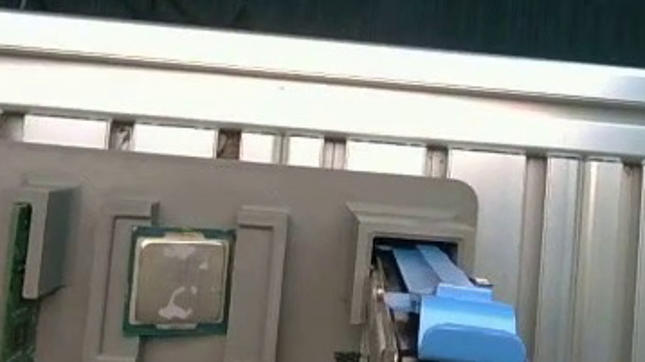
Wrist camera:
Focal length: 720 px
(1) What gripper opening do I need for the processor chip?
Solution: ~1.3 inches
